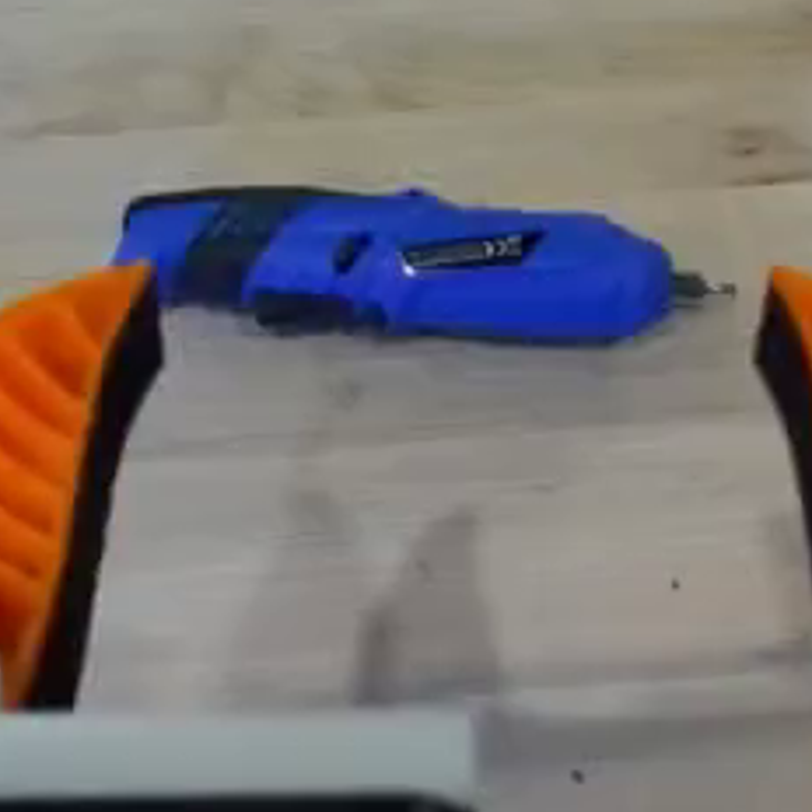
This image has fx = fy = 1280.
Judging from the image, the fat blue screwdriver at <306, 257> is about 21.9 cm long.
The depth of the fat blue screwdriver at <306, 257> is 45.6 cm.
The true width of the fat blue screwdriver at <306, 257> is 5.1 cm.
